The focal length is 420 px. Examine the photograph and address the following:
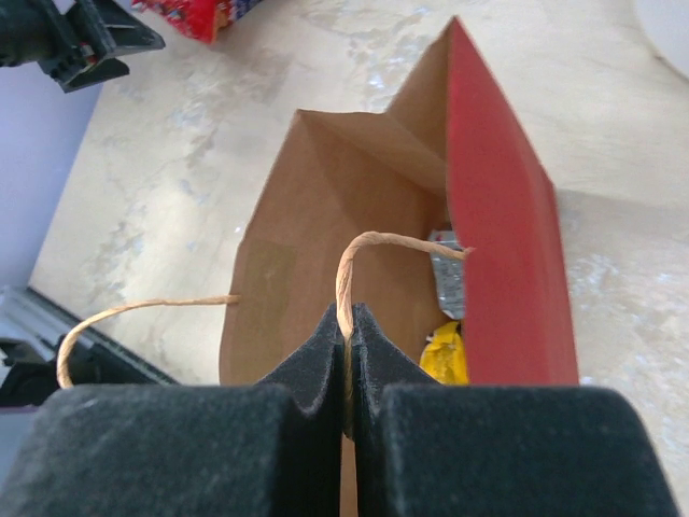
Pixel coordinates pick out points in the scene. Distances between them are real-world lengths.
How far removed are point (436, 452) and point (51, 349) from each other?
823mm

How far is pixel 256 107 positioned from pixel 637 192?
478 millimetres

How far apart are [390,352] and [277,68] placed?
0.59 meters

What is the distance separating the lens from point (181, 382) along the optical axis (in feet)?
1.89

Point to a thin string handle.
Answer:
(347, 292)

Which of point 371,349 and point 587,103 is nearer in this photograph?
point 371,349

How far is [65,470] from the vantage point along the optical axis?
0.03 m

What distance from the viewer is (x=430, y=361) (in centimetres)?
38.0

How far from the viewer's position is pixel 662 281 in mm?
376

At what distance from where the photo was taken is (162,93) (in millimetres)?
683

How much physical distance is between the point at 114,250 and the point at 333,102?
1.373 ft

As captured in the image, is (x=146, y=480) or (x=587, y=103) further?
(x=587, y=103)

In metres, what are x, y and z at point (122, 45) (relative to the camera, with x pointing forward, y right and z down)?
(0.420, -0.231, -0.220)

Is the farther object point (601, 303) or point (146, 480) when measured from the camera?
point (601, 303)

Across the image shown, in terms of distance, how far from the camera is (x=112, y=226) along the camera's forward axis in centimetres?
68.0

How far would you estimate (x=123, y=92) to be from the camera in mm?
723

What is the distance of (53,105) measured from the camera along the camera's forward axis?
70.7 centimetres

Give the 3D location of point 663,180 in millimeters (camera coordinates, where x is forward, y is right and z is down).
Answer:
(387, 290, -78)
